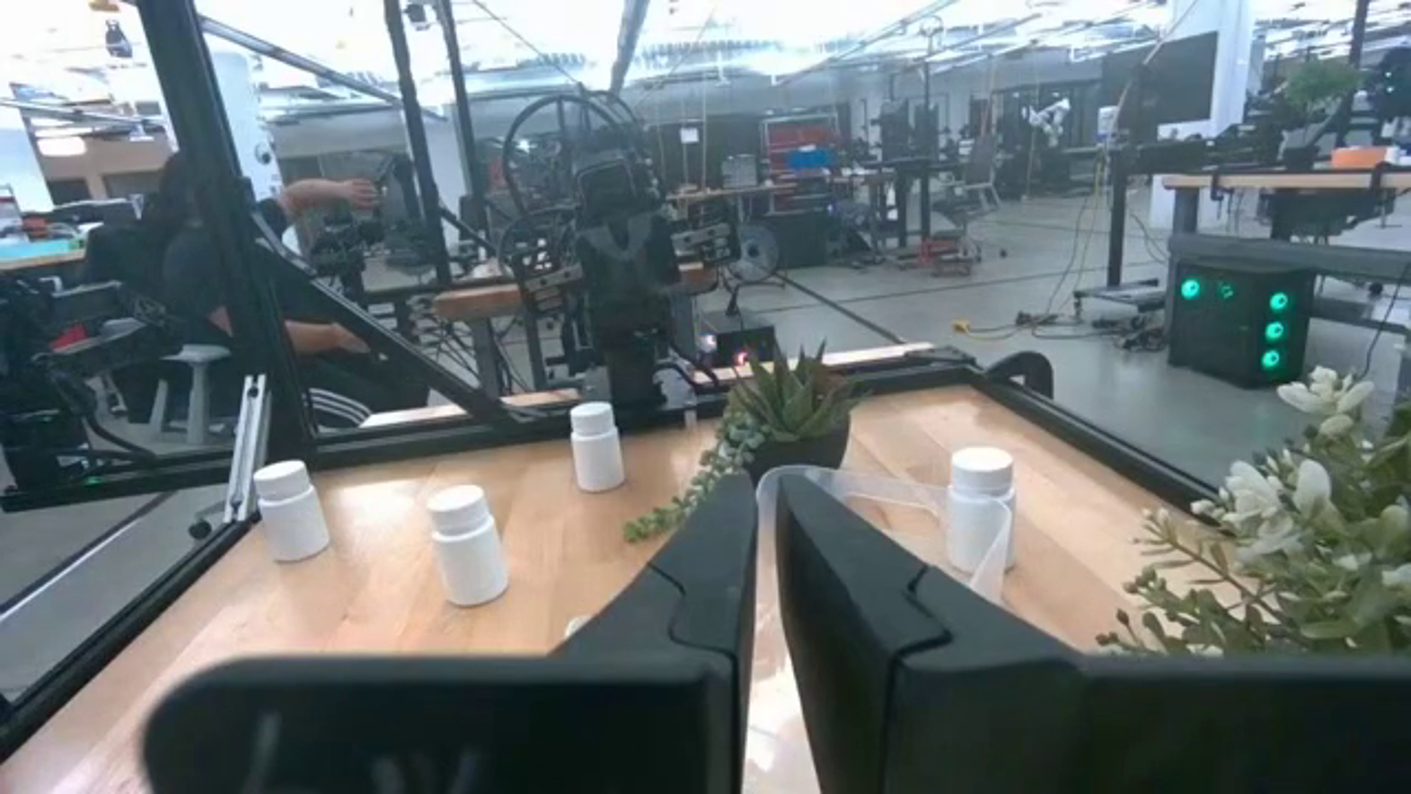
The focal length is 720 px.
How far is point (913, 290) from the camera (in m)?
4.509
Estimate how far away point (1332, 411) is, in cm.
16.8
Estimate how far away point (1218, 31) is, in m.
3.287
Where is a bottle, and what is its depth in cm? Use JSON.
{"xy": [600, 473], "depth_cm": 61.6}
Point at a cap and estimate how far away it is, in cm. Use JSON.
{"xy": [281, 481], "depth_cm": 53.8}
